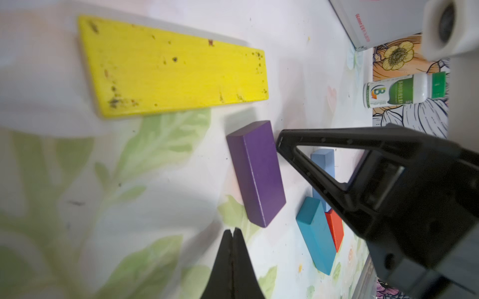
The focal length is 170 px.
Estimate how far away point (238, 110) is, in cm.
11.2
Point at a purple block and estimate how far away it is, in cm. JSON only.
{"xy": [251, 145], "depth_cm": 10.1}
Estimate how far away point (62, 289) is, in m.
0.058
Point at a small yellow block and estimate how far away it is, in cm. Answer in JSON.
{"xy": [157, 71], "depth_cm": 6.4}
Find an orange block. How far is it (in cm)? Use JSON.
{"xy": [335, 222], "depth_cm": 20.3}
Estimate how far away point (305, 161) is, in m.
0.134
